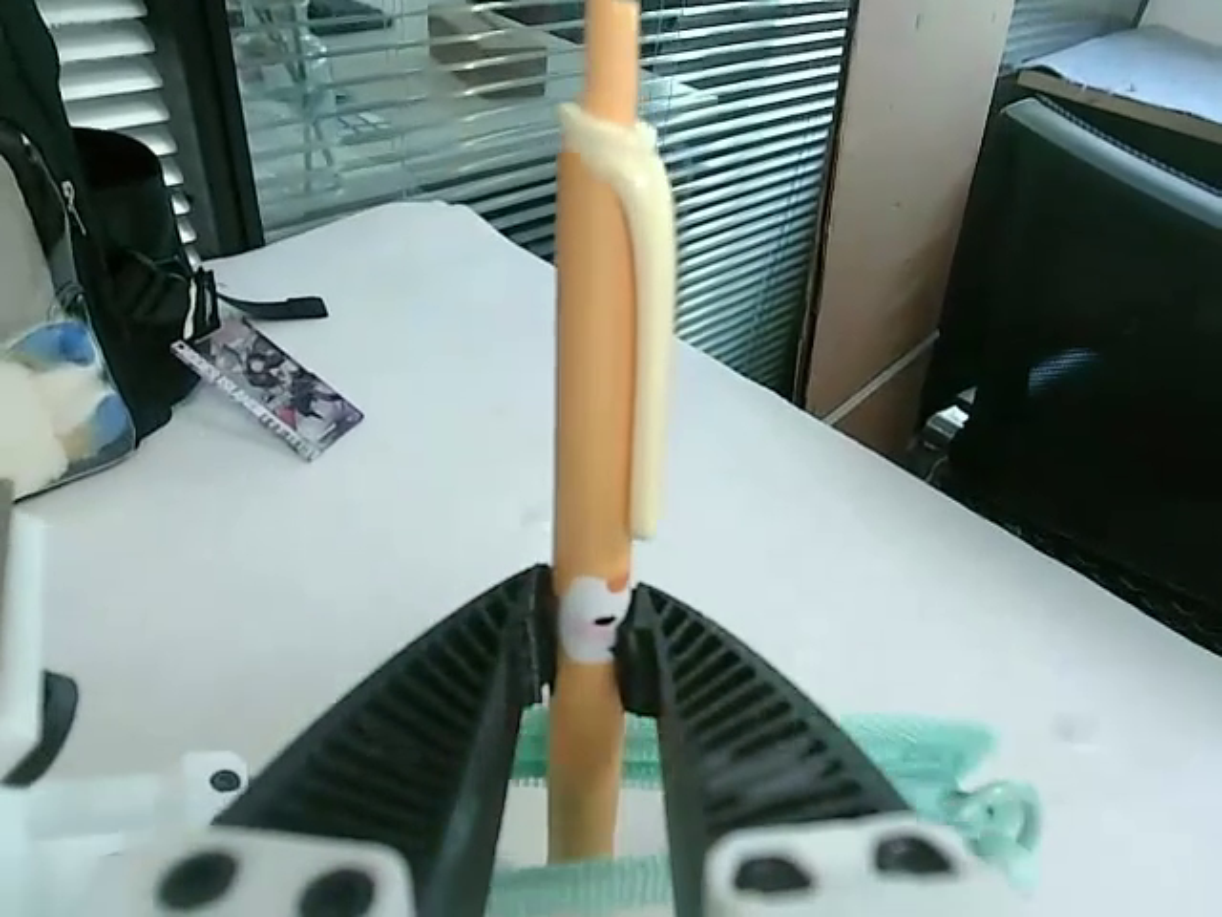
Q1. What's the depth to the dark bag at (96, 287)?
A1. 423 millimetres.

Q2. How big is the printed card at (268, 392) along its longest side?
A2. 94 millimetres.

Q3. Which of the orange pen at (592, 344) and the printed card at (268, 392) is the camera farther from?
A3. The printed card.

